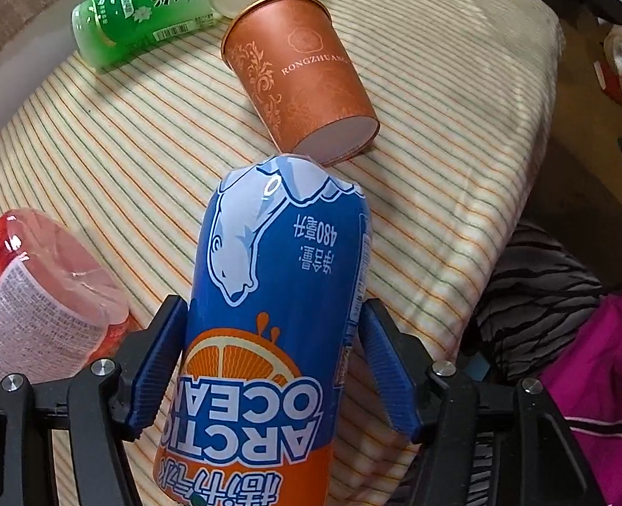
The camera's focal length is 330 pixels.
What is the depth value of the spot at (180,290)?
The depth is 0.163 m.
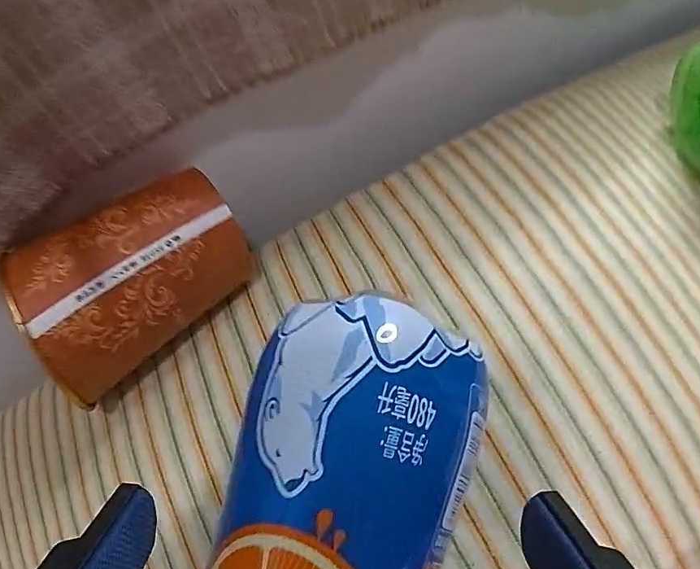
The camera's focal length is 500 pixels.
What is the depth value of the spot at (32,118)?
The depth is 0.131 m.
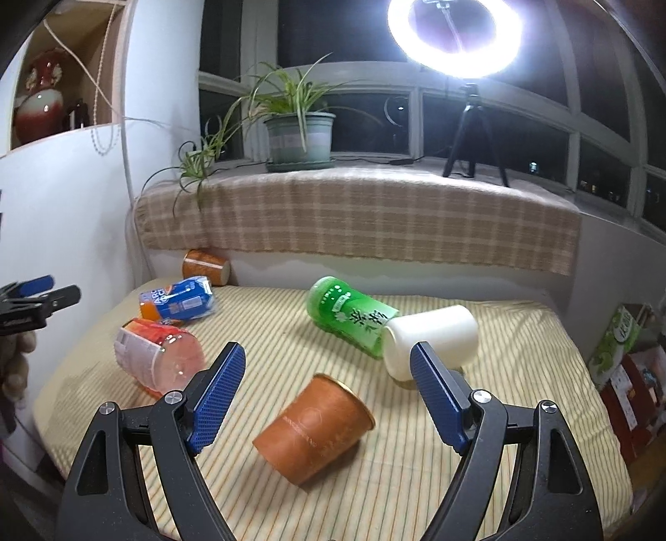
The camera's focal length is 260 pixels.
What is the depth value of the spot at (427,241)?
The depth is 0.379 m.
